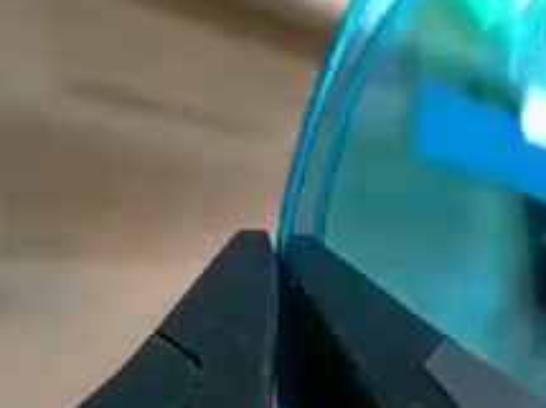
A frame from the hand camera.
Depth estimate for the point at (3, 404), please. 0.189 m.
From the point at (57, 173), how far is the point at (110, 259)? 0.028 m
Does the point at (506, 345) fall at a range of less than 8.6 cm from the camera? no
